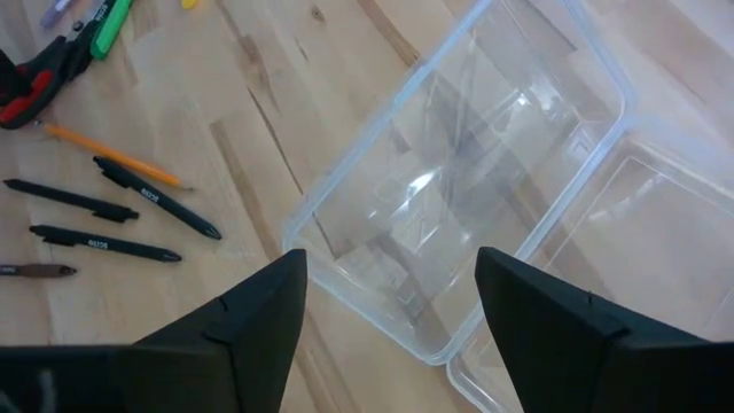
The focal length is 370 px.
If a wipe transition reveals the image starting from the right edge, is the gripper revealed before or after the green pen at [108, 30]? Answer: before
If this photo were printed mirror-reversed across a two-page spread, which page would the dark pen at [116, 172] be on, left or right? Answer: right
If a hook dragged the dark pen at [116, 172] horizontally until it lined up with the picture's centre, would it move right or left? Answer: right
